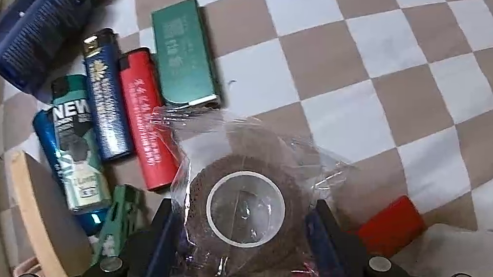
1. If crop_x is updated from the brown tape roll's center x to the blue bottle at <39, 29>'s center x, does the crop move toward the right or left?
left
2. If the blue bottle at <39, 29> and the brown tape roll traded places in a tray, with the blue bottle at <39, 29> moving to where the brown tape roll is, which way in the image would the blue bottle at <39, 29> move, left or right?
right
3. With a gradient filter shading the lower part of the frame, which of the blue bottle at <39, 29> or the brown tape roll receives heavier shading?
the brown tape roll
